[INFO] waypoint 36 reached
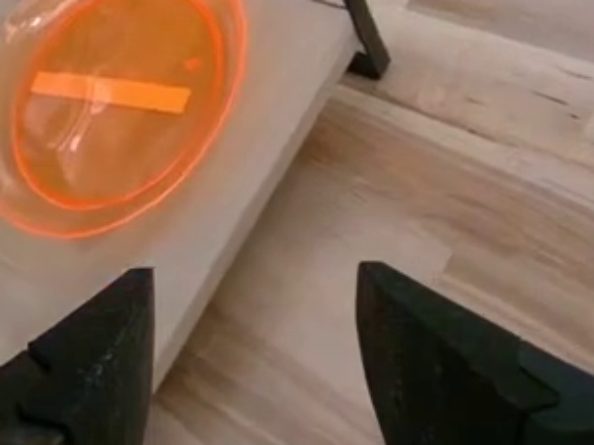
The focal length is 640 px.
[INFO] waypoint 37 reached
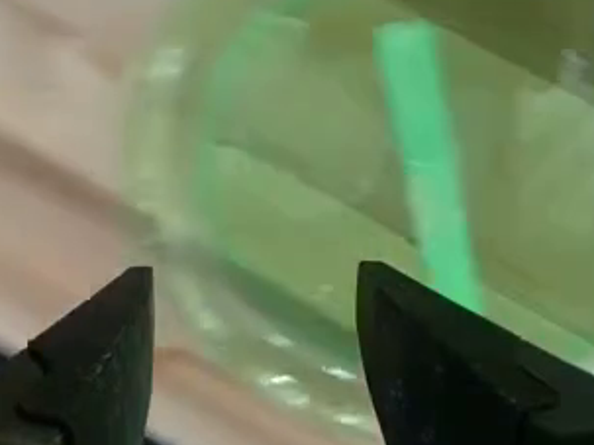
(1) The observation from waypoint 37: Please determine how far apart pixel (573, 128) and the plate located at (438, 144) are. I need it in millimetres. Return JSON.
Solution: {"result_mm": 30}
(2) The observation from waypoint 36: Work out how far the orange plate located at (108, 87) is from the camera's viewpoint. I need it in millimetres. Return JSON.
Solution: {"result_mm": 303}
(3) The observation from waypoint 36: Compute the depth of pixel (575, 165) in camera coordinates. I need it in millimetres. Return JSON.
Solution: {"result_mm": 275}
